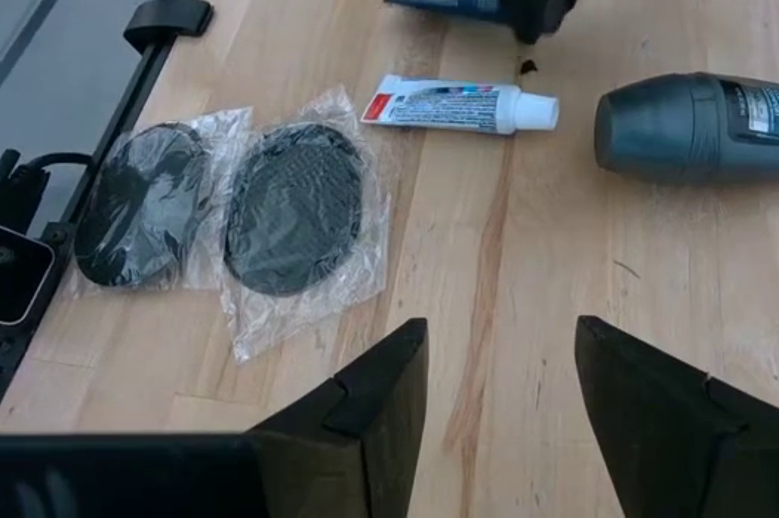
Someone wants to drag the thin white tube to the dark grey roll-on deodorant. Do they drag it right or left in the picture?
right
To decrease the distance from the dark grey roll-on deodorant, which vertical direction in the image should the gripper take?
up
